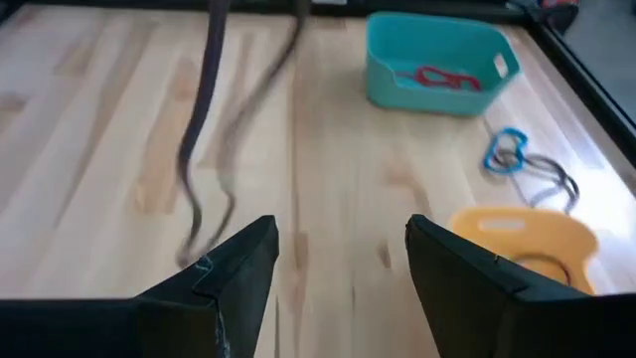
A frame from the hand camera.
1. Looking at the image, how far left or right of the fingertips is the teal-green basket near <436, 61>?
The lateral shift required before the jaws line up with the teal-green basket near <436, 61> is 0.138 m right.
2. Along the gripper's forward direction, how far do the fingertips have left to the teal-green basket near <436, 61>?
Depth-wise, along the approach, the teal-green basket near <436, 61> lies in front of the fingers by 0.328 m.
3. Using the camera on my hand, how far up or down is the teal-green basket near <436, 61> from where I point?
From the hand camera's perspective, the teal-green basket near <436, 61> is offset from the gripper centerline by 0.049 m up.
